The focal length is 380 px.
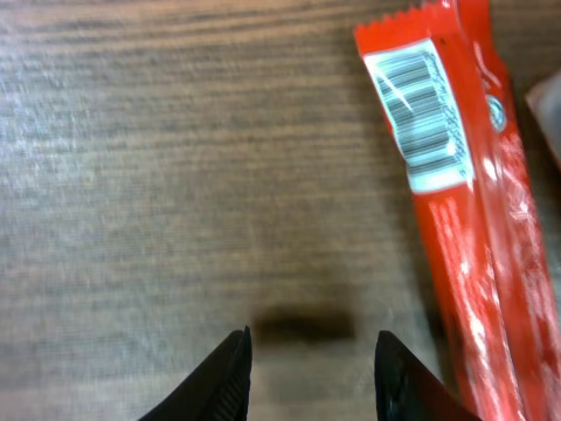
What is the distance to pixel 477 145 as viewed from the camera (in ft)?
0.266

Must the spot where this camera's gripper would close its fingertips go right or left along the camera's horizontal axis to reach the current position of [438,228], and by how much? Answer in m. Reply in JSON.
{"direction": "right", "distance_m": 0.029}

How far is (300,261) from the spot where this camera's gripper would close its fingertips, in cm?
2.2

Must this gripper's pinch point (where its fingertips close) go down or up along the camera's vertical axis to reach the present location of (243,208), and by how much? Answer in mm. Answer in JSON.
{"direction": "up", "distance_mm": 35}

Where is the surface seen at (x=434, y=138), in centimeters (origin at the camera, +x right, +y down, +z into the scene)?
(3.4, -1.6, 8.2)

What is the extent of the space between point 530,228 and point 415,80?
0.148 feet

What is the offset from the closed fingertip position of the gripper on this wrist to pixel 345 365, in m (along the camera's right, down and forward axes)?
(0.010, 0.009, 0.011)

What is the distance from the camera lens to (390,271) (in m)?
0.100

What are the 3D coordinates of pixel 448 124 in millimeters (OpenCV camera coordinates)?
(37, -19, 81)

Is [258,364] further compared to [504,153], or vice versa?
[258,364]

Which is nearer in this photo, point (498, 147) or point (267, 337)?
point (498, 147)

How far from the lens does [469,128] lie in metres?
0.081

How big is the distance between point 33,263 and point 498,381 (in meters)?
0.120

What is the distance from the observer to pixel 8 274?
101 mm

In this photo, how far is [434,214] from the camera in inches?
3.35

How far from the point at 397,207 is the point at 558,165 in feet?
0.146

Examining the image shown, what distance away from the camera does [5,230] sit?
99 mm

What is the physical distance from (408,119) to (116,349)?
0.095 metres

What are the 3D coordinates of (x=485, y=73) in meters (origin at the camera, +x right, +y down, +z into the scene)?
(0.046, -0.031, 0.080)

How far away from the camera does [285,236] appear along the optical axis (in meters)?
0.098

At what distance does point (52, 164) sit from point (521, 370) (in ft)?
0.415

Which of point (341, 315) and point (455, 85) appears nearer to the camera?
point (455, 85)

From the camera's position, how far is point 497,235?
8.4 cm

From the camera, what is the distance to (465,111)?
8.0 cm

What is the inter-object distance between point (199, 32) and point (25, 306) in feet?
0.268
